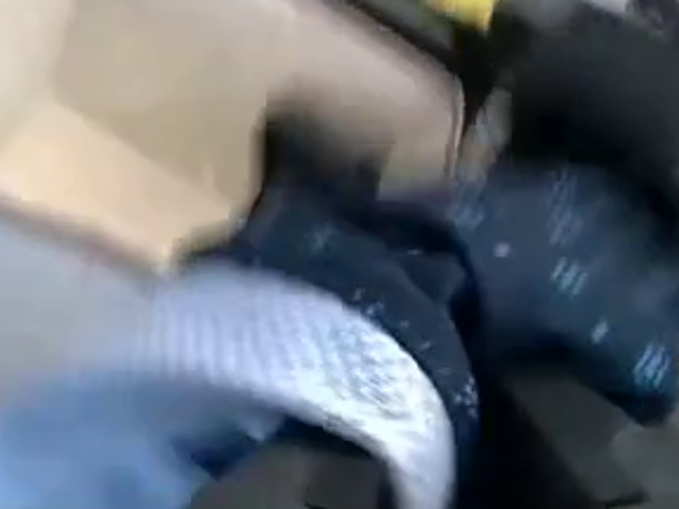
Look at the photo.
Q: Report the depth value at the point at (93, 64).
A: Roughly 59.2 centimeters.
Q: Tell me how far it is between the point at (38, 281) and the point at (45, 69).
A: Roughly 30.2 centimeters.
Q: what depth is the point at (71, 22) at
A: Roughly 57.2 centimeters.
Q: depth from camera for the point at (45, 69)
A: Roughly 58.3 centimeters.
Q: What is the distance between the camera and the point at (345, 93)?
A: Roughly 56.4 centimeters.
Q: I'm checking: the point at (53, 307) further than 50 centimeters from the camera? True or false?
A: False.
